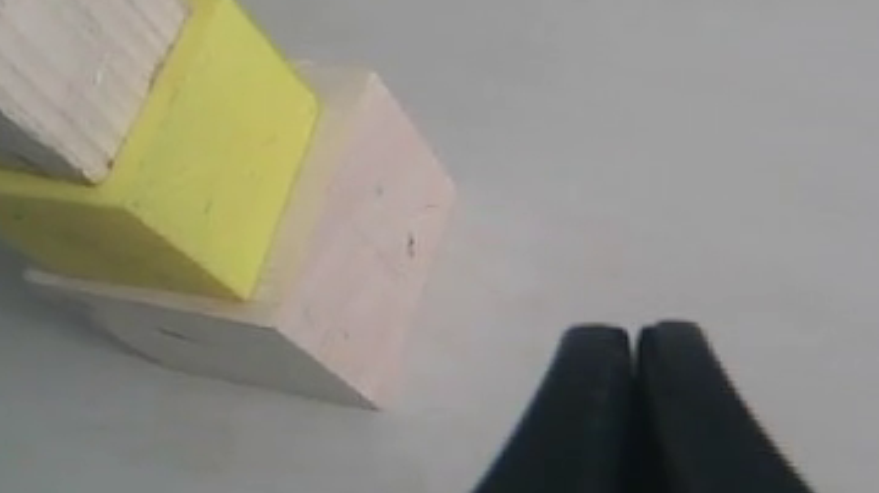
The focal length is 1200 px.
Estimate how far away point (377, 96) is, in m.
0.35
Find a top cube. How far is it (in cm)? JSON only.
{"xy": [13, 28], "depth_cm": 24.1}
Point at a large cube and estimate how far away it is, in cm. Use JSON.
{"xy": [186, 211], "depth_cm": 29.0}
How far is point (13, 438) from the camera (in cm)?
40.7
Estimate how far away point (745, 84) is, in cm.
42.0
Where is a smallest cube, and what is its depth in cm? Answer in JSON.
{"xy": [321, 333], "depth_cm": 33.9}
